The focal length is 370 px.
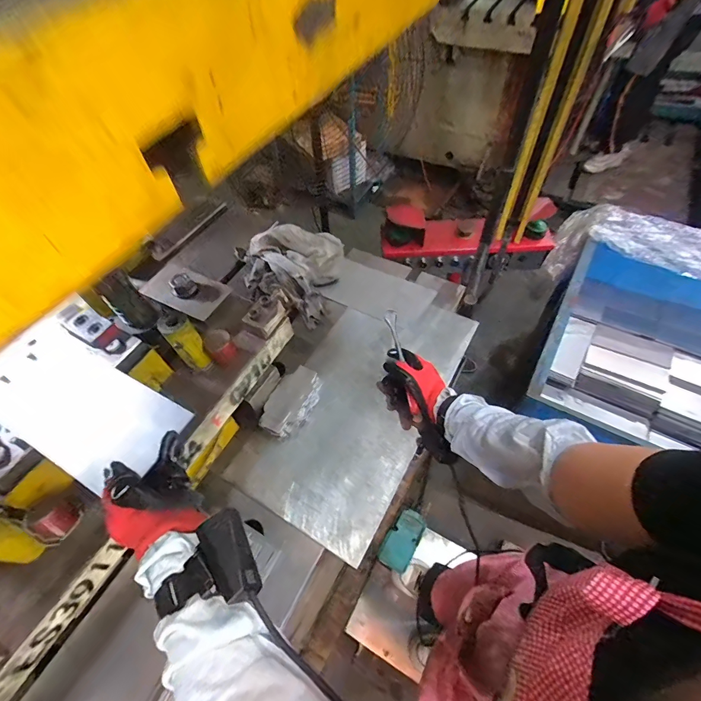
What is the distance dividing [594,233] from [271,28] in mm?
1578

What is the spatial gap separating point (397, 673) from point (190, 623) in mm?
1181

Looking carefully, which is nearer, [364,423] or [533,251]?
[364,423]

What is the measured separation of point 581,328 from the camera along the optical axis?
148.4cm

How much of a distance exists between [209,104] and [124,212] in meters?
0.08

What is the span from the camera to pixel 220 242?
3.318 ft

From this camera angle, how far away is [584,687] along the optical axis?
0.679 feet

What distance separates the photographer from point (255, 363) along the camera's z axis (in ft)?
1.97

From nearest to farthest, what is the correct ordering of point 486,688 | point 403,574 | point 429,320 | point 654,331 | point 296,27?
point 296,27
point 486,688
point 429,320
point 403,574
point 654,331

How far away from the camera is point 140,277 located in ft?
2.34

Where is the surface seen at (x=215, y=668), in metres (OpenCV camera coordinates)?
(-0.096, 0.225, 0.264)

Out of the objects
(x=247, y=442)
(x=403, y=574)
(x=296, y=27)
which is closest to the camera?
(x=296, y=27)

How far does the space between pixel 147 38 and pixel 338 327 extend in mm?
629

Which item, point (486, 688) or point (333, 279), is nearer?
point (486, 688)

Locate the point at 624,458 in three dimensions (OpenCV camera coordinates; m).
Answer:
(0.241, 0.095, 0.328)

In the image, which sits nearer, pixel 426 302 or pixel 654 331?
pixel 426 302

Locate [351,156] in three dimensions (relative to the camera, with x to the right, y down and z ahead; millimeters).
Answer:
(10, -1264, 2425)

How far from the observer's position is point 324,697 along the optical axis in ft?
0.92

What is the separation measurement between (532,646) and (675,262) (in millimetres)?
1616

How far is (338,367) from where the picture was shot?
0.73 meters

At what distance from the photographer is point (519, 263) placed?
1306 millimetres

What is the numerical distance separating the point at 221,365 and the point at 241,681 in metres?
0.40

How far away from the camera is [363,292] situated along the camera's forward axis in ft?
2.75
